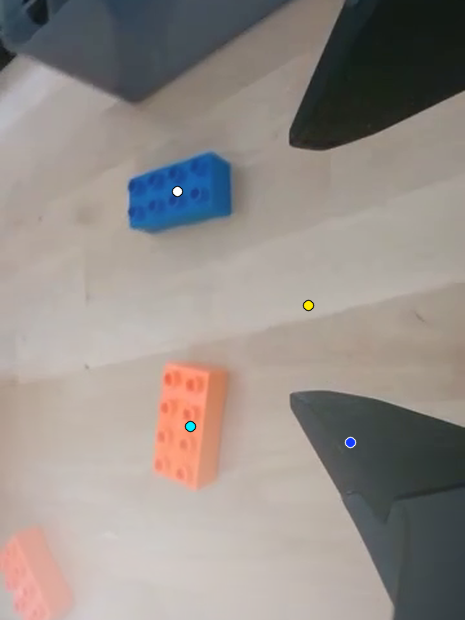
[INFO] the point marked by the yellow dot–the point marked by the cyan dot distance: 9 cm
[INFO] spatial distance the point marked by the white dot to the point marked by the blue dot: 20 cm
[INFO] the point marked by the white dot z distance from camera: 24 cm
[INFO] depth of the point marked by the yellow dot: 21 cm
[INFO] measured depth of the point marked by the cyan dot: 22 cm
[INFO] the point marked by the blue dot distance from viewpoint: 8 cm
